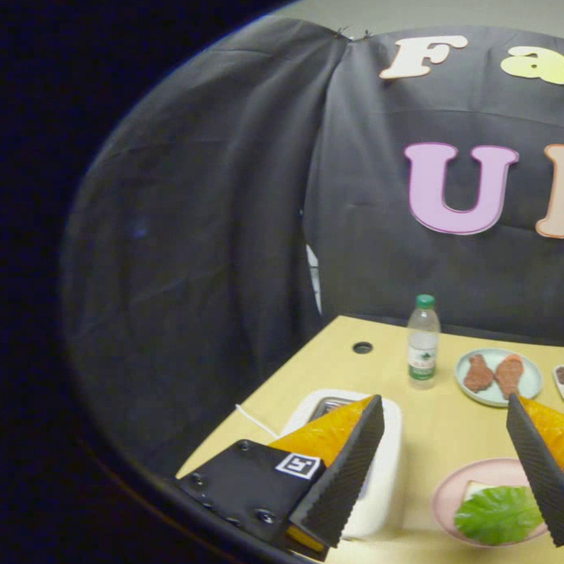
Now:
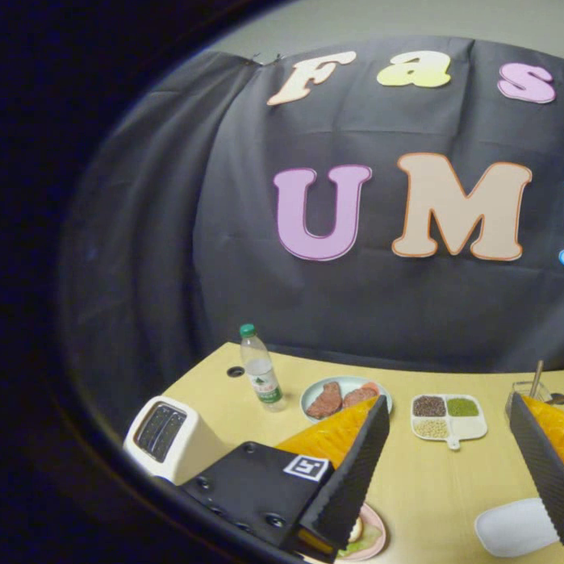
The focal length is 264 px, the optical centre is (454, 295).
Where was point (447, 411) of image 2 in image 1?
out of view
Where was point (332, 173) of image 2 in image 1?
[476, 152]
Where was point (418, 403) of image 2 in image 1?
[559, 372]
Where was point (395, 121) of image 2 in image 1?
[532, 110]
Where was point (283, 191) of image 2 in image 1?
[417, 164]
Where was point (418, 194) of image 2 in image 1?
[562, 181]
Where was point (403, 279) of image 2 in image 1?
[538, 257]
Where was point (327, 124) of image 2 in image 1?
[461, 104]
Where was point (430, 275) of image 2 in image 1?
[563, 255]
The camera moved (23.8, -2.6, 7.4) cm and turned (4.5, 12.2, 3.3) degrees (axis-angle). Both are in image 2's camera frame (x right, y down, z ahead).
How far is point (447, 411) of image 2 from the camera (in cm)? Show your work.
Match in image 1: out of view, so can't triangulate
Depth by eye: about 53.9 cm
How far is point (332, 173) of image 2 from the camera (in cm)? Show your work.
Match in image 1: (476, 152)
Lens distortion: too large to triangulate
Depth by eye: about 62.9 cm
